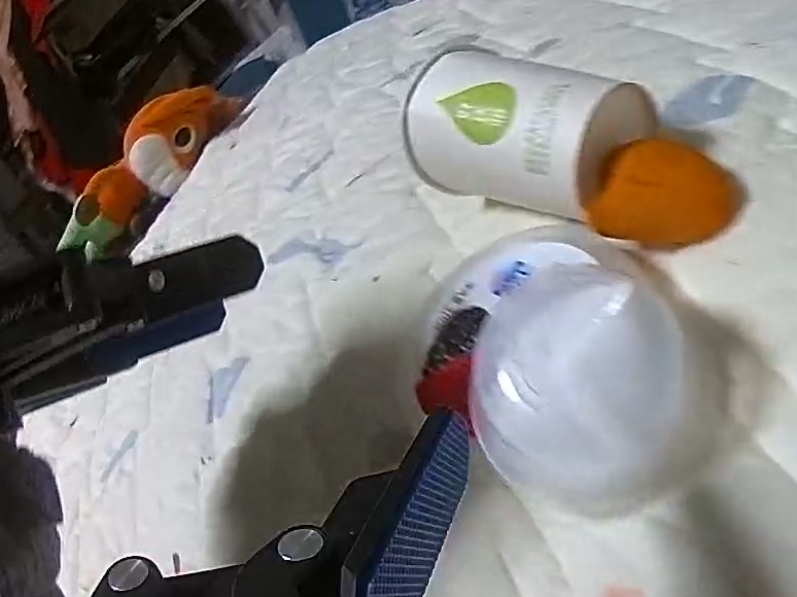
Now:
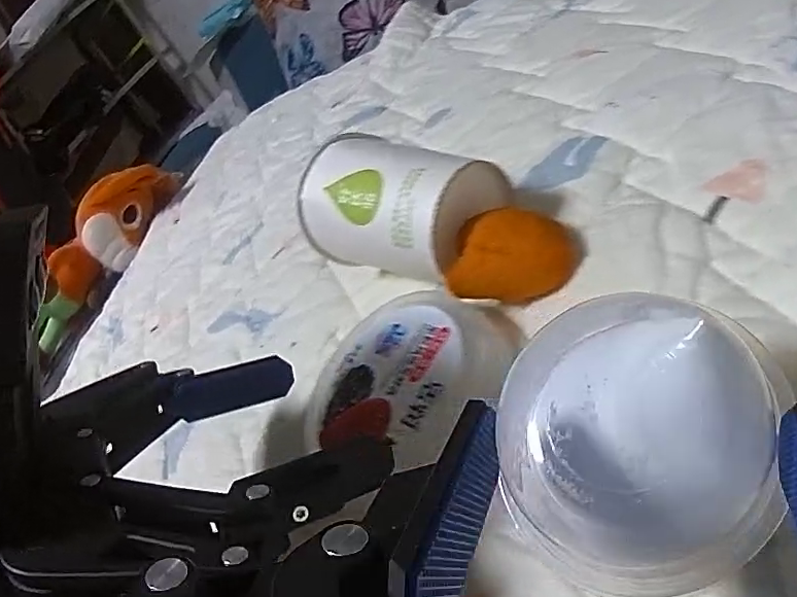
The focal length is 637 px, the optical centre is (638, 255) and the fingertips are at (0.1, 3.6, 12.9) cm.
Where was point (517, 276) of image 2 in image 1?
[674, 214]
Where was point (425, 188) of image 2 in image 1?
[570, 107]
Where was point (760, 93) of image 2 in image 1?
out of view
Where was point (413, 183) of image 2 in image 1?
[555, 100]
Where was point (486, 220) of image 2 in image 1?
[635, 150]
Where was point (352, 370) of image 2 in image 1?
[462, 311]
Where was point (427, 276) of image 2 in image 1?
[557, 209]
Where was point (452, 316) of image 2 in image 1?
[591, 256]
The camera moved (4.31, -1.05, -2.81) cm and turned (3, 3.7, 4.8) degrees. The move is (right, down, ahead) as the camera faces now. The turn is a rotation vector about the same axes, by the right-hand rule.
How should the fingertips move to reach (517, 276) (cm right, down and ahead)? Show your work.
In image 1: (674, 214)
Lens distortion: small
Corrected for the turn = (674, 214) rotated by (-3, -3.7, -4.8) degrees = (631, 246)
Shift in x = 631 - 517 = 114 px
Pixels from centre = 631 - 638 = -7 px
Depth = (focal length * move right - pixels from centre * move ahead) / shift = (637 * 4.31 - (-7) * (-2.81)) / 114 = (2745.47 - 19.67) / 114 = 2725.8 / 114 = 23.9 cm
Right of the camera = (x - centre x) * depth / focal length = (517 - 638) * 23.9 / 637 = -4.5 cm
Down from the camera = (y - centre y) * depth / focal length = (276 - 255) * 23.9 / 637 = 0.8 cm
From the fingertips = (right, down, depth) - fingertips = (-4.5, 0.8, 23.9) - (0.1, 3.6, 12.9) = (-4.6, -2.8, 11.0) cm
Would the fingertips close on that exact spot? no
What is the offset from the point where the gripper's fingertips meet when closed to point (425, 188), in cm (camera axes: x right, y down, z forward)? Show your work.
In image 1: (570, 107)
Lens distortion: too large to triangulate
Estimated depth ≈ 23.9 cm
Right of the camera ≈ -8.3 cm
Down from the camera ≈ -2.6 cm
From the fingertips = (right, down, depth) - fingertips = (-8.3, -2.6, 23.9) - (0.1, 3.6, 12.9) = (-8.4, -6.2, 11.0) cm
Would the fingertips close on that exact spot? no
